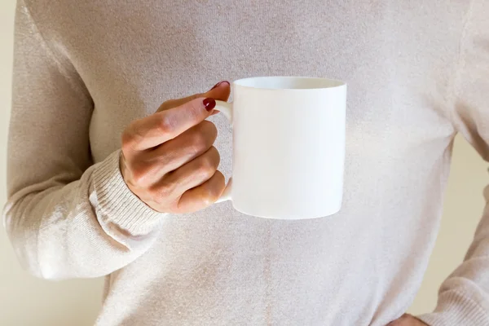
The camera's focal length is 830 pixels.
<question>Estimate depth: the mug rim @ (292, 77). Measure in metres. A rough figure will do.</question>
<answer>roughly 0.63 m</answer>
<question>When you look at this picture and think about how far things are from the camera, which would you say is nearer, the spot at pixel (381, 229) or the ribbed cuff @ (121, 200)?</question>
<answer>the ribbed cuff @ (121, 200)</answer>
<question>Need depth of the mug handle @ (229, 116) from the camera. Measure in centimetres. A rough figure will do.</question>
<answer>roughly 59 cm</answer>
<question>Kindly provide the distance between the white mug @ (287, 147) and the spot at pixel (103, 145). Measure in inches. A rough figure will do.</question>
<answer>roughly 11 in</answer>
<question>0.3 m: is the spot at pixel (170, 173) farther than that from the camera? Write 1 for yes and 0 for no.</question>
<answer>1</answer>
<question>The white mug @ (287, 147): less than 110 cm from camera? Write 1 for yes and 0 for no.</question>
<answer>1</answer>
